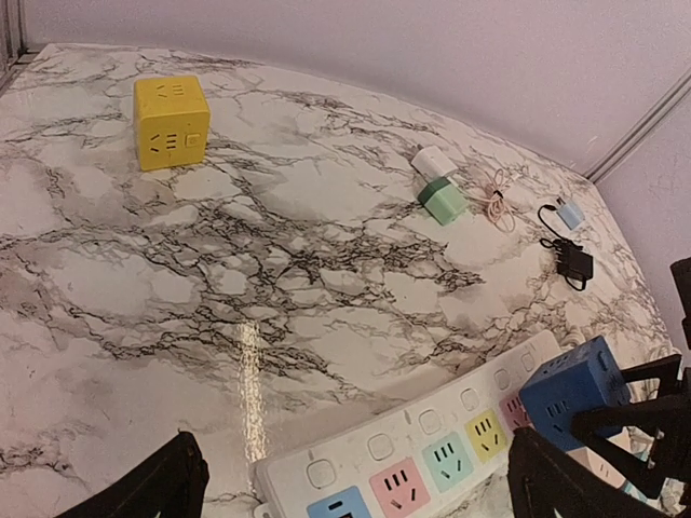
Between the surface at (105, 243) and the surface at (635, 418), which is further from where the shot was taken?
The surface at (105, 243)
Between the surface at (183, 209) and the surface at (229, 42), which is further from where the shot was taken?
The surface at (229, 42)
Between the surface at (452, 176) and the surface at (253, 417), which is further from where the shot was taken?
The surface at (452, 176)
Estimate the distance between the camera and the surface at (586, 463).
266 millimetres
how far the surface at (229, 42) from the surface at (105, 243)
352 millimetres
